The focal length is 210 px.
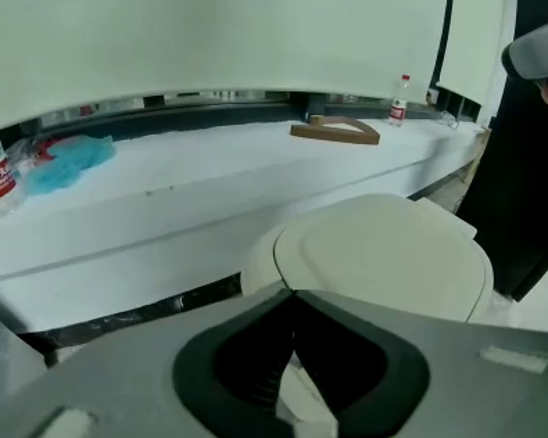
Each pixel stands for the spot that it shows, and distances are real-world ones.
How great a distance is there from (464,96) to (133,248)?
6.726 feet

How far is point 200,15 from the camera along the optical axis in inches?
12.03

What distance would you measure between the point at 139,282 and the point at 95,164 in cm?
25.2

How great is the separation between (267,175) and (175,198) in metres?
0.169

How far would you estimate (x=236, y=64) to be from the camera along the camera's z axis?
40.6 cm

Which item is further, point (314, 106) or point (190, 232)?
point (314, 106)

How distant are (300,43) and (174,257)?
1.969ft

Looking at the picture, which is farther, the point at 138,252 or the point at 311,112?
the point at 311,112

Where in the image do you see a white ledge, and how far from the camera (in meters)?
(187,185), 0.322 meters

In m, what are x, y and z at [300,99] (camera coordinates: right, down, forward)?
(0.085, -0.397, 0.618)

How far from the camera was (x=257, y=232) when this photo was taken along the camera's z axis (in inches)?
18.60

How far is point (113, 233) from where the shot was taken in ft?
0.988

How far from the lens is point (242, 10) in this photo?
12.99 inches

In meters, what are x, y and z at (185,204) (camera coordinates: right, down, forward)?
(-0.149, -0.022, 0.339)

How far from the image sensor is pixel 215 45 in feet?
1.177

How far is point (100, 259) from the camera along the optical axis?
12.52 inches

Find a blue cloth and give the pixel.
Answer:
(63, 157)

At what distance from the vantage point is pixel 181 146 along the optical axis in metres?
0.434

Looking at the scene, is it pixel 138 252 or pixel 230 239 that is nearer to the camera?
pixel 138 252
